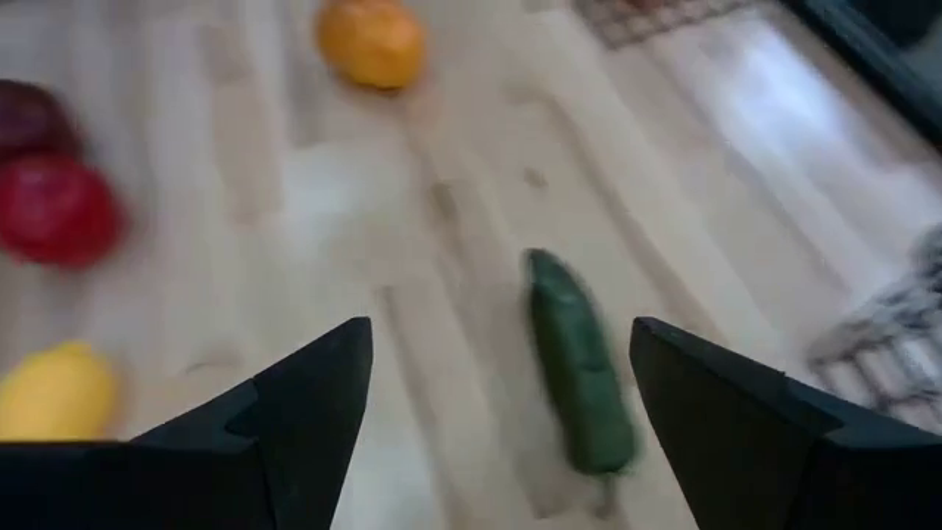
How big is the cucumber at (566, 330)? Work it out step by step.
Real span ~ 12.3 cm
Edge pixels: (542, 251), (610, 476)
Apparent span = sqrt((610 - 542)**2 + (476 - 251)**2) = 235 px
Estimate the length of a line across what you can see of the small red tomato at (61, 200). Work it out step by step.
Real span ~ 6.8 cm
Edge pixels: (61, 155), (61, 265)
Apparent span = 265 - 155 = 110 px
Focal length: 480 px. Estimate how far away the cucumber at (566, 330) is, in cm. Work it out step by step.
Depth = focal length * real span / apparent span = 480 * 12.3 / 235 = 25.1 cm
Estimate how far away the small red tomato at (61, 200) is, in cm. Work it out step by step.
Depth = focal length * real span / apparent span = 480 * 6.8 / 110 = 29.7 cm
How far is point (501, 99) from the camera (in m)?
0.374
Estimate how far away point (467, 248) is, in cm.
31.5
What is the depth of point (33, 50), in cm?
41.4
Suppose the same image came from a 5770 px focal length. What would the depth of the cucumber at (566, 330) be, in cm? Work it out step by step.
Depth = focal length * real span / apparent span = 5770 * 12.3 / 235 = 302.0 cm
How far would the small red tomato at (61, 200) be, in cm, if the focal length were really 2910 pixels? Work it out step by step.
Depth = focal length * real span / apparent span = 2910 * 6.8 / 110 = 179.9 cm
